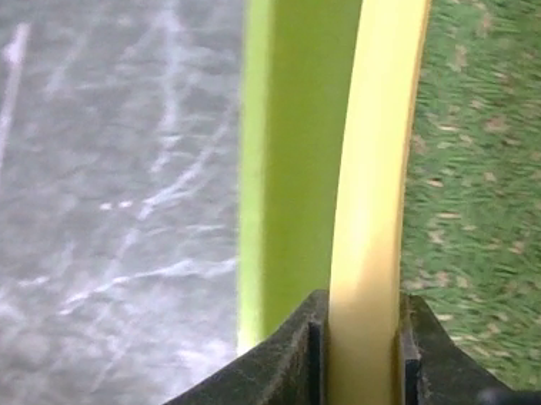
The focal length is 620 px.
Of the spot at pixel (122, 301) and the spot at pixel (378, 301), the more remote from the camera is the spot at pixel (122, 301).
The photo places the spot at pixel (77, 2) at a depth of 317 mm.
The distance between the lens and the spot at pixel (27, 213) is 337 mm.
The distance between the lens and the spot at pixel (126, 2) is 305 mm.
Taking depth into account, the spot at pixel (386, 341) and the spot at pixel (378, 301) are 8 mm apart.
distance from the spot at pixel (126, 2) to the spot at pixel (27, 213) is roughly 116 mm
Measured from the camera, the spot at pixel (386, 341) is 116 mm away.
